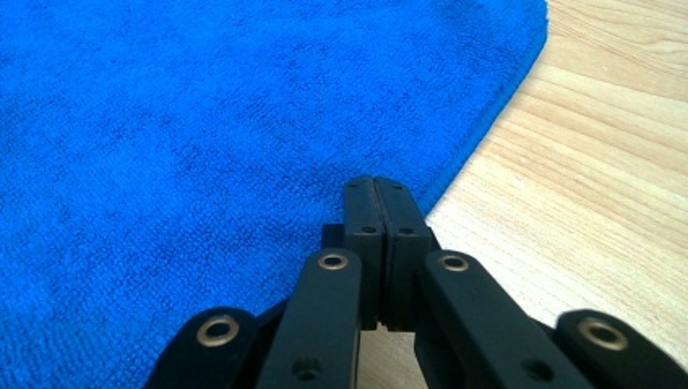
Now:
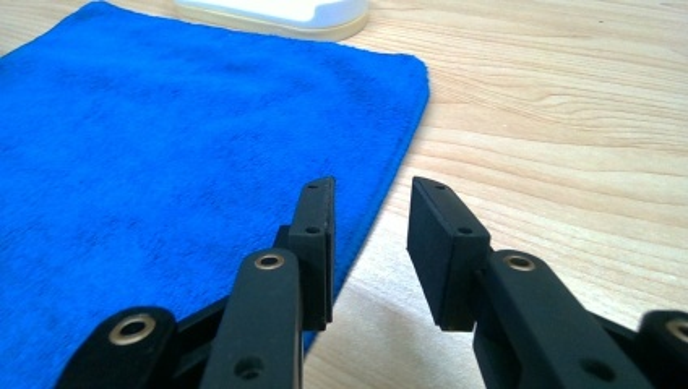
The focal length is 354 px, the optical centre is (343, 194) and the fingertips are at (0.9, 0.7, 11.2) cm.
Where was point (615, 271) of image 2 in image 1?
out of view
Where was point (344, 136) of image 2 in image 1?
[431, 70]
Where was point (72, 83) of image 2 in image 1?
out of view
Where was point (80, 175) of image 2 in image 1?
[113, 53]
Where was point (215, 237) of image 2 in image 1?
[261, 159]
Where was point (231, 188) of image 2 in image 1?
[288, 106]
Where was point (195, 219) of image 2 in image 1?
[239, 131]
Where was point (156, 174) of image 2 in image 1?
[200, 69]
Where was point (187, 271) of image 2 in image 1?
[223, 190]
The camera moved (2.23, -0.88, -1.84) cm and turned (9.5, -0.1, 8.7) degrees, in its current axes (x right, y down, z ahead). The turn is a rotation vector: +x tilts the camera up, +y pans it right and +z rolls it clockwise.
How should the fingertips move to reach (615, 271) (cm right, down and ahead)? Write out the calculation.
Same point in image 1: out of view, so can't triangulate
Depth by eye ≈ 13.0 cm
Right of the camera = (x - centre x) * depth / focal length = (615 - 343) * 13.0 / 354 = 10.0 cm
Down from the camera = (y - centre y) * depth / focal length = (271 - 194) * 13.0 / 354 = 2.8 cm
From the fingertips = (right, down, depth) - fingertips = (10.0, 2.8, 13.0) - (0.9, 0.7, 11.2) = (9.1, 2.1, 1.8) cm
Between the fingers? no
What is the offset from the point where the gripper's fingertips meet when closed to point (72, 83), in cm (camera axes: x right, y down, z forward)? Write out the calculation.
Same point in image 1: out of view, so can't triangulate
Depth by eye ≈ 22.3 cm
Right of the camera ≈ -17.3 cm
Down from the camera ≈ -7.1 cm
From the fingertips = (right, down, depth) - fingertips = (-17.3, -7.1, 22.3) - (0.9, 0.7, 11.2) = (-18.2, -7.8, 11.1) cm
Between the fingers? no
